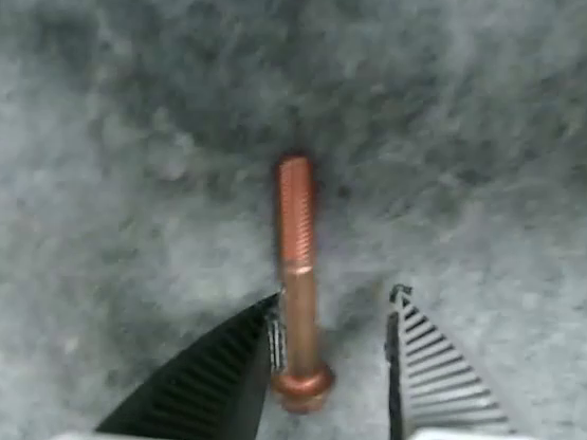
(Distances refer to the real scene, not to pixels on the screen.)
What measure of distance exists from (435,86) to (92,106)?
0.084 meters

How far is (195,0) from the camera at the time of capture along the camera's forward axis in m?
0.110

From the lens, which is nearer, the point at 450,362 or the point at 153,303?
the point at 450,362

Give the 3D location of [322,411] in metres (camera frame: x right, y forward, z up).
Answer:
(0.010, 0.158, -0.064)

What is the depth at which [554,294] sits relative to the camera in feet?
0.443

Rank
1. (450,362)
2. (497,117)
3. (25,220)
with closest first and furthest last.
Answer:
(450,362)
(497,117)
(25,220)

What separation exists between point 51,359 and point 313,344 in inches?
3.45

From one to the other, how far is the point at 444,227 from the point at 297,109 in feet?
0.167

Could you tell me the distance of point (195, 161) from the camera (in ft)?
0.412

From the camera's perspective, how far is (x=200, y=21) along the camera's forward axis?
0.367 ft

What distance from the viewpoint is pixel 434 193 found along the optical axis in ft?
0.411

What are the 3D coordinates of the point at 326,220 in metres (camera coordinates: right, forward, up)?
(0.009, 0.130, 0.000)

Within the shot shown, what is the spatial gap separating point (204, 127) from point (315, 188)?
0.032 m

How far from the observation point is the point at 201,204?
5.14 inches

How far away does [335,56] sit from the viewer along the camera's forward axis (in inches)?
4.44

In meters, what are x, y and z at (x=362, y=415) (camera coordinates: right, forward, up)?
(0.023, 0.157, -0.065)

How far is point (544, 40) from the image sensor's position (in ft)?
0.358

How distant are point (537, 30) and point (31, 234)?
0.141 metres

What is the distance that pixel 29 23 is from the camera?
115 mm

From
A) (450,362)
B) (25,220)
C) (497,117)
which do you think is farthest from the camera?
(25,220)

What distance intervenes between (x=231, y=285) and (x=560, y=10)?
0.353 feet

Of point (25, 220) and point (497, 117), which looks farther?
point (25, 220)

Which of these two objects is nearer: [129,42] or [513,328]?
[129,42]
